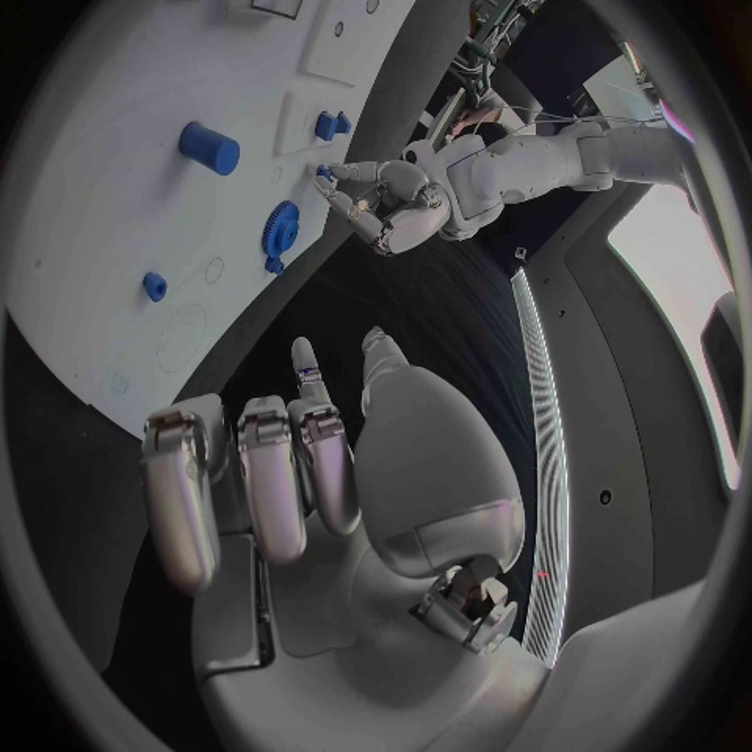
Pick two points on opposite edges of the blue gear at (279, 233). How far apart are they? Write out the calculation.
Real size ~ 7.7 cm
Opposite edges: (268, 269), (290, 202)
Apparent size = sqrt((290 - 268)**2 + (269 - 202)**2) = 71 px
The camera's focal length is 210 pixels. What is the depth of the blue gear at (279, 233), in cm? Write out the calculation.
Distance = focal length * real size / apparent size = 210 * 7.7 / 71 = 22.8 cm
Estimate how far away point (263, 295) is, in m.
0.30
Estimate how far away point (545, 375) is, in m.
1.44
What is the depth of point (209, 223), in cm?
12.5
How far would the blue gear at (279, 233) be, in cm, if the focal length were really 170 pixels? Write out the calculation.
Distance = focal length * real size / apparent size = 170 * 7.7 / 71 = 18.4 cm
